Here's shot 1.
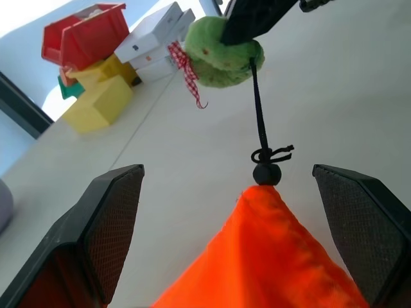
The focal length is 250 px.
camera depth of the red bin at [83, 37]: 48.3 centimetres
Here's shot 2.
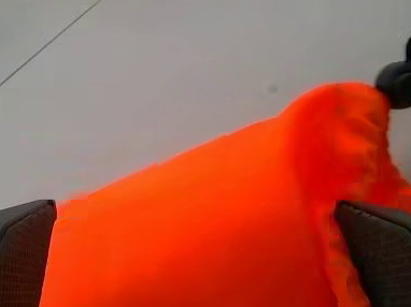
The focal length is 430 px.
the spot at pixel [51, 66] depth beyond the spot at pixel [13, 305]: 22.1 centimetres
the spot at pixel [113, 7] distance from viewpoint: 33.4 centimetres
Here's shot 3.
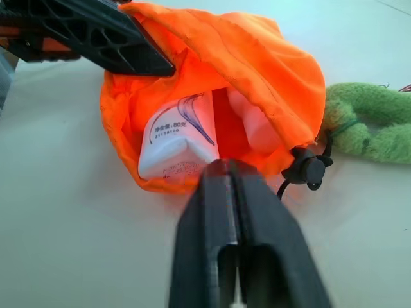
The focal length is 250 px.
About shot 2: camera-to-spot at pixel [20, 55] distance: 32.0 centimetres
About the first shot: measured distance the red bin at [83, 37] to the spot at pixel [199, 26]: 43.0 centimetres
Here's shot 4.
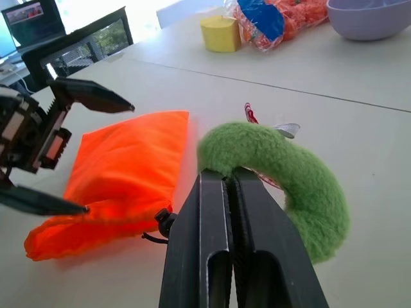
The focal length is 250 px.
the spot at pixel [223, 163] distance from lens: 9.0 centimetres
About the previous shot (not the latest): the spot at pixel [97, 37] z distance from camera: 12.3 centimetres
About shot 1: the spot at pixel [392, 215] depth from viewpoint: 6.2 centimetres
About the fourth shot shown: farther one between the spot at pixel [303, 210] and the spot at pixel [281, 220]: the spot at pixel [303, 210]
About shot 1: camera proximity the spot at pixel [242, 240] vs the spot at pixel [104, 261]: the spot at pixel [104, 261]
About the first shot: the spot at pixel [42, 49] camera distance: 52.2 centimetres
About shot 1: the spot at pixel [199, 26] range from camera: 15.2 centimetres
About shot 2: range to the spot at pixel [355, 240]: 9.3 centimetres
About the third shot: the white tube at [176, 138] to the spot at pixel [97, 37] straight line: 6.3 centimetres
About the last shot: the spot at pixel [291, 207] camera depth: 9.8 centimetres
